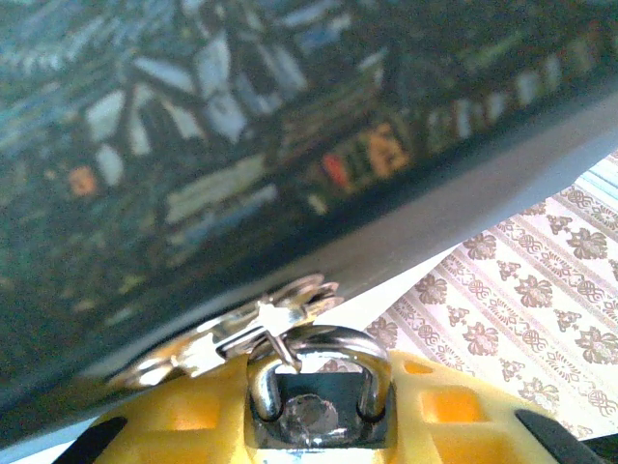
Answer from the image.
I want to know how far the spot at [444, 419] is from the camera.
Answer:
72mm
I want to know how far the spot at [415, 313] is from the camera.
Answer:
802mm
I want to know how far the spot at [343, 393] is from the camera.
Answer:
75mm
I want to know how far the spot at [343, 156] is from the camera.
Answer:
48mm
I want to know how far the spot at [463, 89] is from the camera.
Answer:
48mm
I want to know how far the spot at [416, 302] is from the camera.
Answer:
811mm
